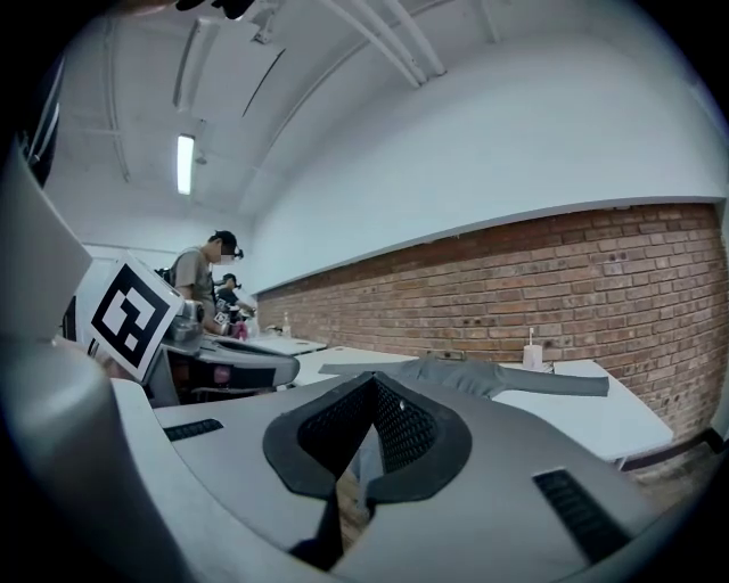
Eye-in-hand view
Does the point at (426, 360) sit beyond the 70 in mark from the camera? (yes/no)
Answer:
No.
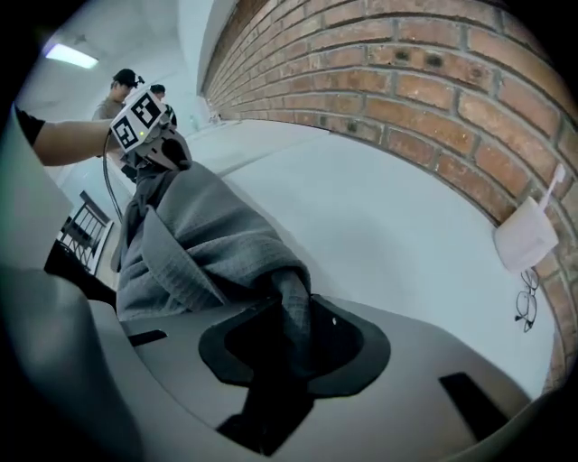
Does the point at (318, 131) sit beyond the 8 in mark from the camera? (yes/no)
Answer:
Yes.
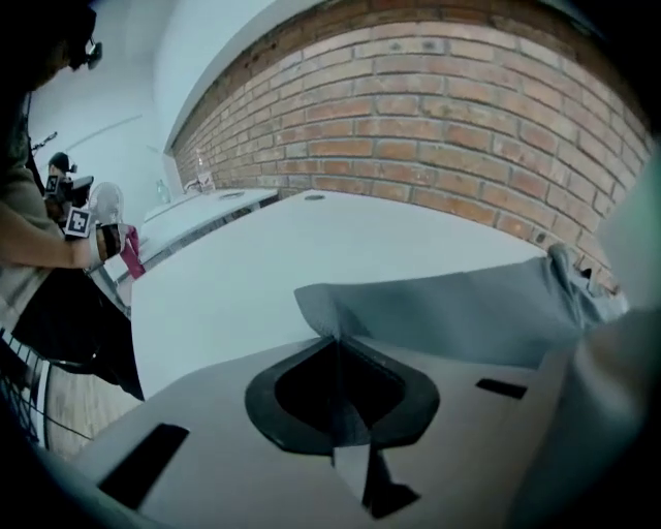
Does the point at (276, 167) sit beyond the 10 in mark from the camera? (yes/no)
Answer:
Yes.
